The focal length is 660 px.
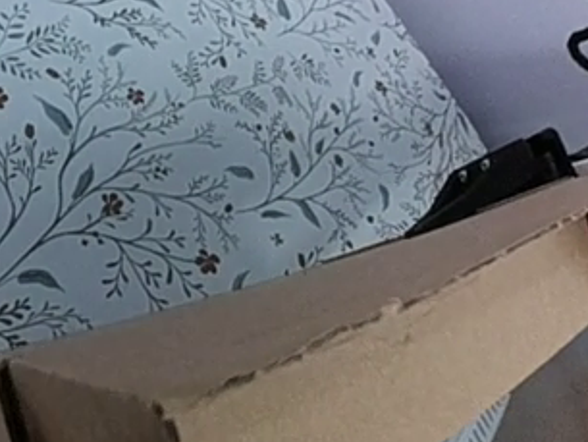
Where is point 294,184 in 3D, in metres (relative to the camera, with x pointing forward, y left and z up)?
(0.512, 0.000, 0.028)

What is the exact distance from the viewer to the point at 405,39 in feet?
2.503

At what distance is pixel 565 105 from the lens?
762 mm

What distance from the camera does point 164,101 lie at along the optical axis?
45.0cm

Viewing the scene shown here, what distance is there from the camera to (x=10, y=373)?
12.1 cm

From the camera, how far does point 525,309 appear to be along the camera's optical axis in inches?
9.00

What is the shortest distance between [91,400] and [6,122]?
0.304m

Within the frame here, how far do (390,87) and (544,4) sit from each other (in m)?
0.234

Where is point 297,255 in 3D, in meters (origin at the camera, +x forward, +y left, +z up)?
(0.484, -0.003, -0.025)

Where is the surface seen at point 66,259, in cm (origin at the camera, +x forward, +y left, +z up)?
(35.1, 12.6, -2.3)

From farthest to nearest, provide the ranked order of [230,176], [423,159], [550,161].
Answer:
[423,159]
[230,176]
[550,161]

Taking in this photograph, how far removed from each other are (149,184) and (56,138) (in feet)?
0.222

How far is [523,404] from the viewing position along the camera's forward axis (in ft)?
2.061

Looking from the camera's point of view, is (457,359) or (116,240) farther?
(116,240)

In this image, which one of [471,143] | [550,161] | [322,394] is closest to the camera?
[322,394]

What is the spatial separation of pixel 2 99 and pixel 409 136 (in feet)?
1.399

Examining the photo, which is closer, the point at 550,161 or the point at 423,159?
the point at 550,161

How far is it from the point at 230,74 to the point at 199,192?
0.121 m

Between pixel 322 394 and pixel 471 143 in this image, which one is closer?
pixel 322 394

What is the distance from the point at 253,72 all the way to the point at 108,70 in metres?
0.144

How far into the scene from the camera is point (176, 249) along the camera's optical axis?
0.408 metres

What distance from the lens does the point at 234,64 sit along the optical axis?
518 mm

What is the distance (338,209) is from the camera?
53.7cm
